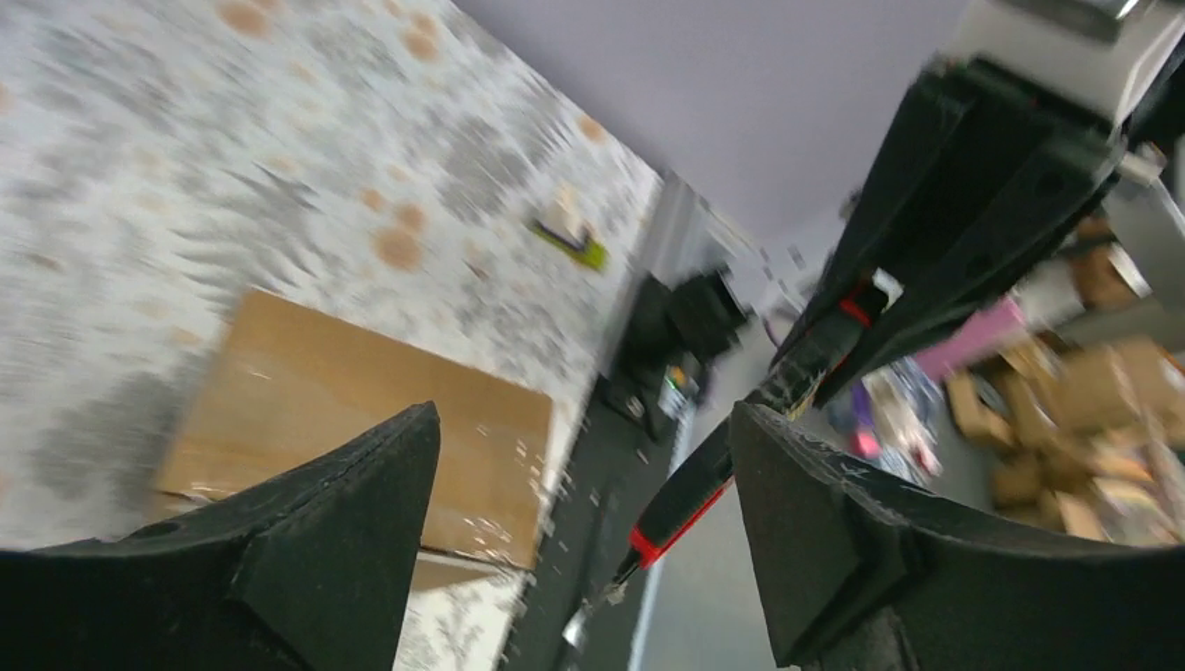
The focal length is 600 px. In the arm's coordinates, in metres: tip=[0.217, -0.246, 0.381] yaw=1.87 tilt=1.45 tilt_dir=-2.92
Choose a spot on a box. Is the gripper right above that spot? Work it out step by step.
Box: at (310, 378)
Spot straight below the gripper: (304, 600)
Gap right in the image ≈ -0.047 m
Gap up in the image ≈ 0.087 m
Image right, in the arm's axes = (cos(yaw), sin(yaw)) = (cos(1.87), sin(1.87)) = (-0.295, 0.956)
Image up, in the arm's axes = (-sin(yaw), cos(yaw)) = (-0.956, -0.295)
Move = gap right × image right + gap up × image up = -0.047 × (-0.295, 0.956) + 0.087 × (-0.956, -0.295) = (-0.069, -0.071) m
Goal = tip + move = (0.217, -0.246) + (-0.069, -0.071) = (0.148, -0.317) m
Length of the move = √((-0.069)² + (-0.071)²) = 0.099 m
Lined up (within 0.02 m)? 0.099 ≥ 0.02, so no
